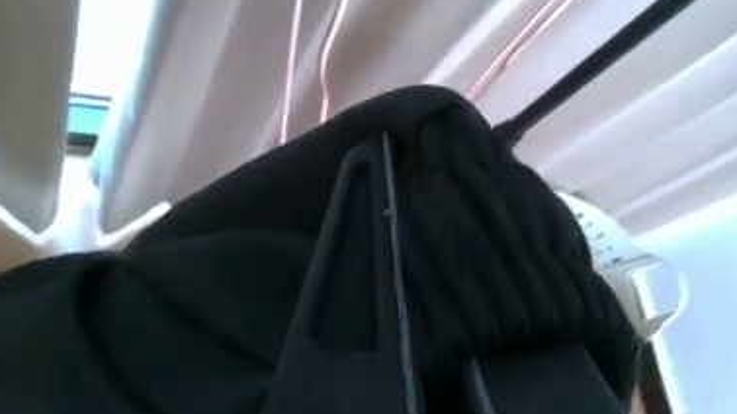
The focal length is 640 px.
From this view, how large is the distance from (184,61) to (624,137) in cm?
82.2

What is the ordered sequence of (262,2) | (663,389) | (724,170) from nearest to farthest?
(262,2) → (724,170) → (663,389)

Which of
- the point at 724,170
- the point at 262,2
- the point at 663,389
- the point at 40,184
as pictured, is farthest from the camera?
the point at 663,389

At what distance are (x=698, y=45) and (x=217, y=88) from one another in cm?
69.8

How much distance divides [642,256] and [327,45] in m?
0.934

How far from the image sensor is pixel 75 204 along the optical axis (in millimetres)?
1274

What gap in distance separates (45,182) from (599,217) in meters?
1.142

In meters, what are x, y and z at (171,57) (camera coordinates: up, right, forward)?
(0.180, -0.237, 0.761)

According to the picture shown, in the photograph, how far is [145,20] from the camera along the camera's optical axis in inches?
28.65

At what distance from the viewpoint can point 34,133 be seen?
0.929 m

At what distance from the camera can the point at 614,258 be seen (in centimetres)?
146.7

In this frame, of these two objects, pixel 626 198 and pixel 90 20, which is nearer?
pixel 90 20

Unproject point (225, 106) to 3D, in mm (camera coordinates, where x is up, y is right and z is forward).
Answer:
(152, -214, 956)

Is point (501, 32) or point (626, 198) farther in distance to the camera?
point (626, 198)

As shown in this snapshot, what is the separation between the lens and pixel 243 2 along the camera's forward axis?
0.780 m

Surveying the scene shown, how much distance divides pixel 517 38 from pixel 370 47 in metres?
0.212

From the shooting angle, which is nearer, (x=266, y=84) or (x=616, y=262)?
(x=266, y=84)

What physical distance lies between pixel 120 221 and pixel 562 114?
81.8 cm

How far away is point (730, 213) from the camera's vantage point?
1529 millimetres

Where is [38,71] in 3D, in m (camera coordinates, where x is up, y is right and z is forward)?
(0.173, -0.418, 0.799)

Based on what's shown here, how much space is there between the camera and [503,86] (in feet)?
3.295

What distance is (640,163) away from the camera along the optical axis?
4.346 ft

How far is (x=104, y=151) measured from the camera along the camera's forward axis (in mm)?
1042
